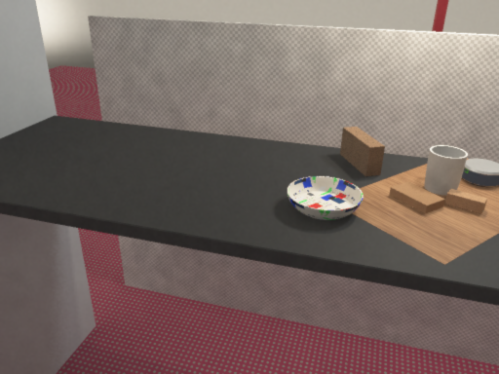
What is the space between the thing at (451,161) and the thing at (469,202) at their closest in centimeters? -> 1.4 cm
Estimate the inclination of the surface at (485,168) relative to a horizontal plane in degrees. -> 2°
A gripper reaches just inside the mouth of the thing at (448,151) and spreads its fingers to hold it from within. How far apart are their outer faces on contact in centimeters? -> 6.5 cm
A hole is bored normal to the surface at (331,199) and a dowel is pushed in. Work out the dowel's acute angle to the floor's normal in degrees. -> 0°
